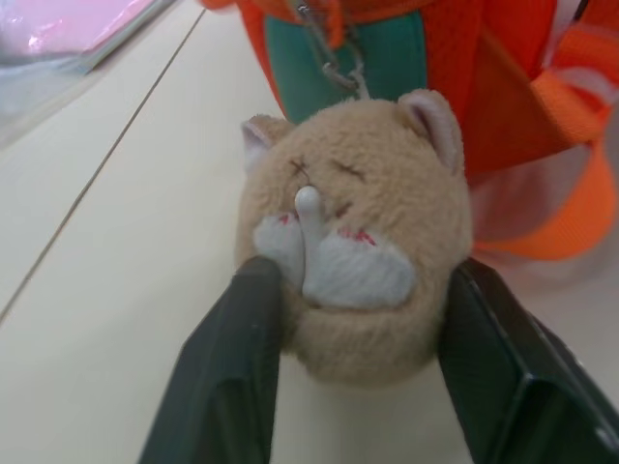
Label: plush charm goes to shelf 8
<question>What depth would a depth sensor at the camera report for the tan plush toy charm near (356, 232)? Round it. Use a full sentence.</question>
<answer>From the viewpoint of this photo, the tan plush toy charm near (356, 232) is 8 cm away.</answer>
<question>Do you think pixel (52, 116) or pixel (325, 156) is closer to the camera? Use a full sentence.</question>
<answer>Looking at pixel (52, 116) and pixel (325, 156), the camera sits closer to pixel (325, 156).</answer>
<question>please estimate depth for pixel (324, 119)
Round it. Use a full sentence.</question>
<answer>Pixel (324, 119) appears at a camera distance of 9 cm.</answer>
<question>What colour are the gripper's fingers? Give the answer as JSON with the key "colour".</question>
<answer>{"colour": "black"}</answer>
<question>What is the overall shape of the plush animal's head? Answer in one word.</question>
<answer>Round</answer>
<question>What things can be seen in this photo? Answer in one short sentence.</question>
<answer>A plush animal charm on a chain, a bag with straps, a packet in clear plastic and two gripper fingers are on or above a pale surface.</answer>
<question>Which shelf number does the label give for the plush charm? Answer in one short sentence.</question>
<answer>The label gives shelf 8 for the plush charm.</answer>
